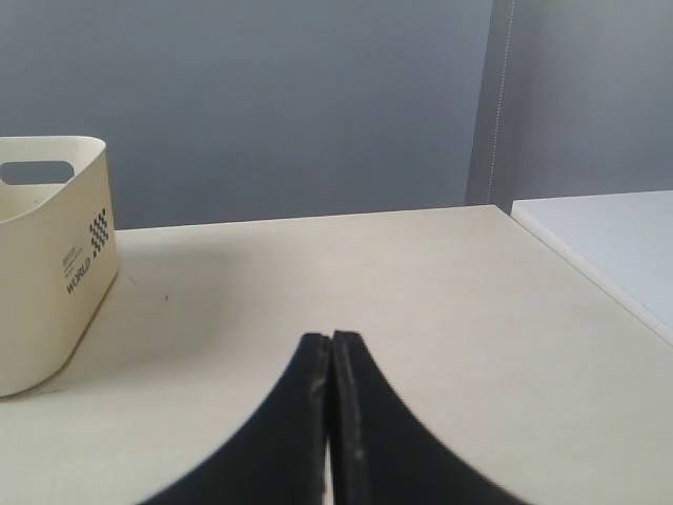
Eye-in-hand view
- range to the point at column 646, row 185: 105 cm
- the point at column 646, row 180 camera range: 104 cm
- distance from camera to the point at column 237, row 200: 97 cm
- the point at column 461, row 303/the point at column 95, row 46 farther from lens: The point at column 95, row 46
